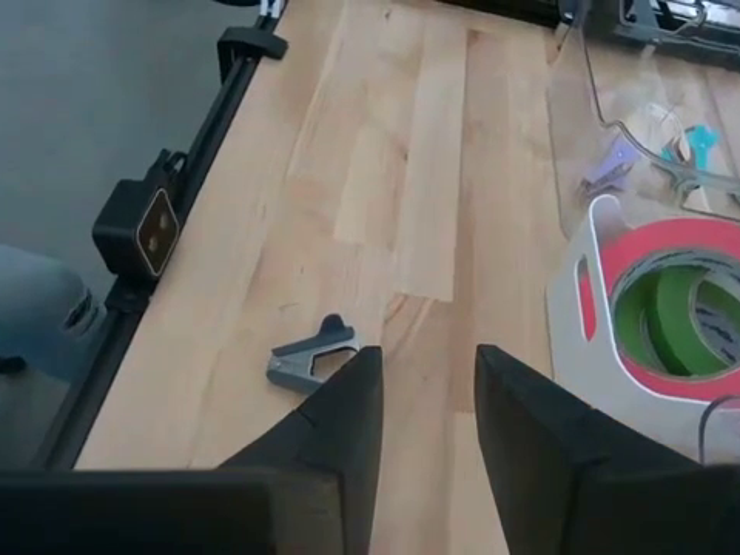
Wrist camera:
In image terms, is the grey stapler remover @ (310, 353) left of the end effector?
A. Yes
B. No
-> A. Yes
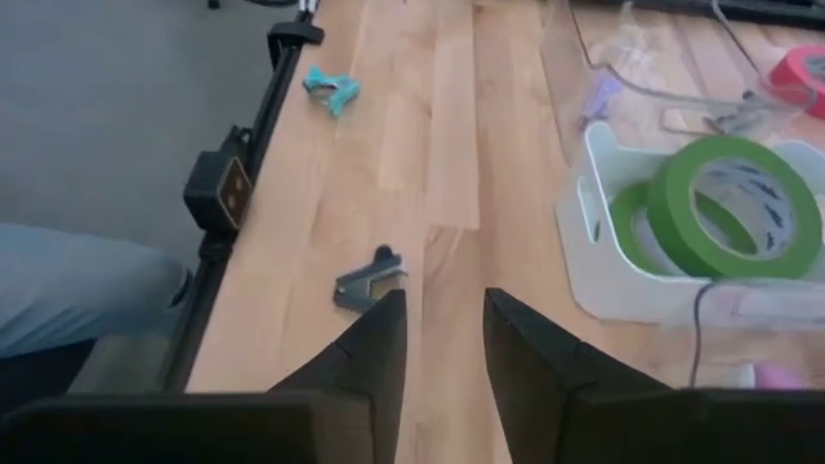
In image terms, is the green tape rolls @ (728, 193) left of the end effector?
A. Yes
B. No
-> B. No
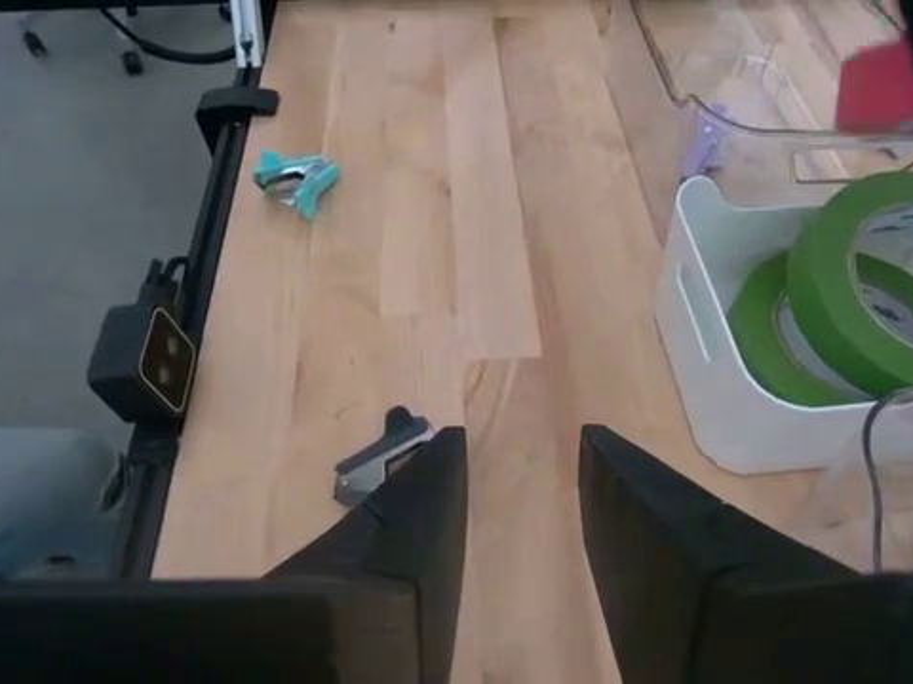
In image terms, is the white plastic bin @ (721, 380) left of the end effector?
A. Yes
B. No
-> B. No
